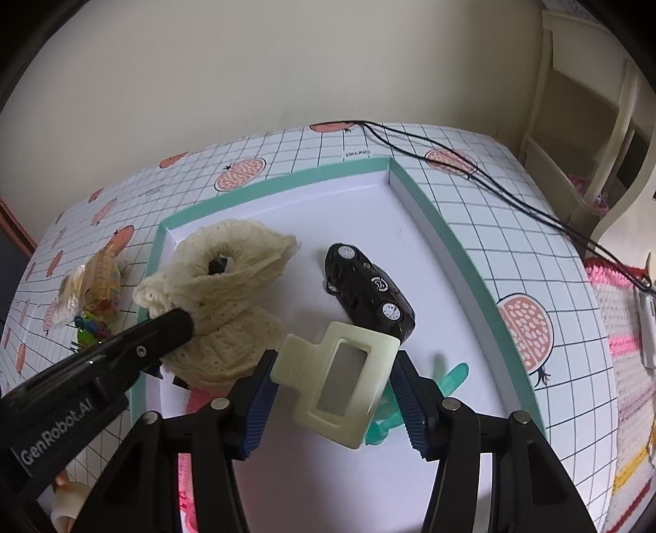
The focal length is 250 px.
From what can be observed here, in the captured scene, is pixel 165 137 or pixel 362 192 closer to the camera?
pixel 362 192

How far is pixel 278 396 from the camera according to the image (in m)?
0.139

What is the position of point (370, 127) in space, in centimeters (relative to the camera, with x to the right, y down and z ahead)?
(5.3, -22.6, 29.8)

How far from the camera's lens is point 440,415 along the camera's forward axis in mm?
72

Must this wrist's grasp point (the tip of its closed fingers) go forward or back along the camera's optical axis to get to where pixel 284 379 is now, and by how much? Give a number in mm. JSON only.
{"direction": "back", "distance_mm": 24}

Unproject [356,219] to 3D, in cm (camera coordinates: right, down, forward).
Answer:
(2.0, -5.9, 20.6)

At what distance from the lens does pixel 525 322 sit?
0.146 metres

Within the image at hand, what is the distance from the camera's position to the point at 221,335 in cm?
12.3

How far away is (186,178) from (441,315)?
36.5 centimetres

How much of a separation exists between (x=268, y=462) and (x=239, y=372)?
2.31 inches

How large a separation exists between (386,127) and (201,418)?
36.0 cm

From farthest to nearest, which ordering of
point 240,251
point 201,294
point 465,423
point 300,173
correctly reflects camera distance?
point 300,173
point 240,251
point 201,294
point 465,423

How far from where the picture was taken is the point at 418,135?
28.9cm

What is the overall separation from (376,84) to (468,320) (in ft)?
1.214

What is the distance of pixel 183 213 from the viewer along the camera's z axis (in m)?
0.201

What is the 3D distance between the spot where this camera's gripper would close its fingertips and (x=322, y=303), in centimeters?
4.8

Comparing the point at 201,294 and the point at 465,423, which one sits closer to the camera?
the point at 465,423

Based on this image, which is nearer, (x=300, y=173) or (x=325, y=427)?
(x=325, y=427)

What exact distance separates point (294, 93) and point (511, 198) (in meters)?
0.349

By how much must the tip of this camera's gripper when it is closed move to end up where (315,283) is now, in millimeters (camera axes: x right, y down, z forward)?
(-13, -40, 48)

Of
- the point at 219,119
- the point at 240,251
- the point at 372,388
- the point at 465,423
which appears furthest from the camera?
the point at 219,119

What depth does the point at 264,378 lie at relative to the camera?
0.095 meters

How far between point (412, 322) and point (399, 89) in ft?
1.247

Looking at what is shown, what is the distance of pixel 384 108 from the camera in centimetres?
32.7

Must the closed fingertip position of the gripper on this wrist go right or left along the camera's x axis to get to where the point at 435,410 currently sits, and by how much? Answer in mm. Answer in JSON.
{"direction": "right", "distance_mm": 34}

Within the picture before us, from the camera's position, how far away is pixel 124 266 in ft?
0.724

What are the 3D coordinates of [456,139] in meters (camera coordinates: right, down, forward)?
(0.178, -0.215, 0.282)
